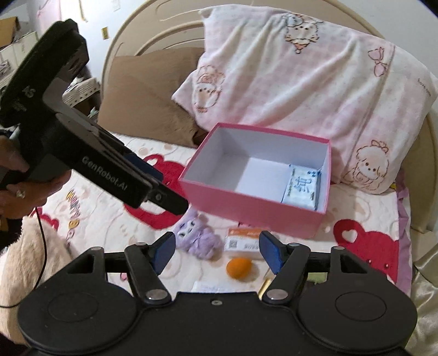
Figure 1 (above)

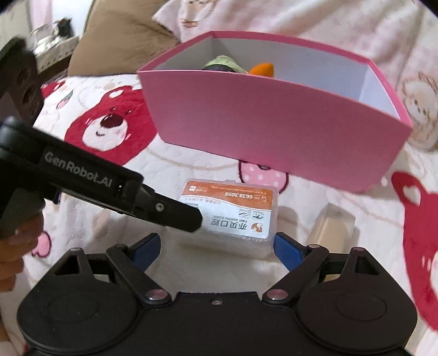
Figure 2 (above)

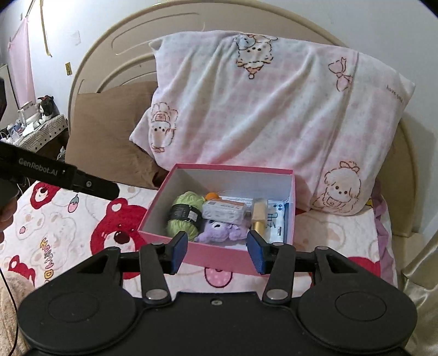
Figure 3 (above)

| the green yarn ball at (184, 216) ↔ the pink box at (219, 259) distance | 12.0 centimetres |
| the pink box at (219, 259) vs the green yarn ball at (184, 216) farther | The green yarn ball |
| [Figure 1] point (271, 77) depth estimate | 42.6 centimetres |
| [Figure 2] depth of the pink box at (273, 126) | 18.1 centimetres |
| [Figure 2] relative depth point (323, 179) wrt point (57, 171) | 13.9 centimetres |
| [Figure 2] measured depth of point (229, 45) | 29.5 centimetres |
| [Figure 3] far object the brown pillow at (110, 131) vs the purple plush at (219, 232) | The brown pillow |
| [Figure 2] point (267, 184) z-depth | 21.4 centimetres |
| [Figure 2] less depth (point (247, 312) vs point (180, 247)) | Point (247, 312) |
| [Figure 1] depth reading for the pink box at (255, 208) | 36.8 centimetres |
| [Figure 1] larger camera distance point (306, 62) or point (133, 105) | Point (133, 105) |
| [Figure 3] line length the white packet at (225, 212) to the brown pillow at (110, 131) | 48.4 centimetres |
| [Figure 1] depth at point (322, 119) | 41.3 centimetres |
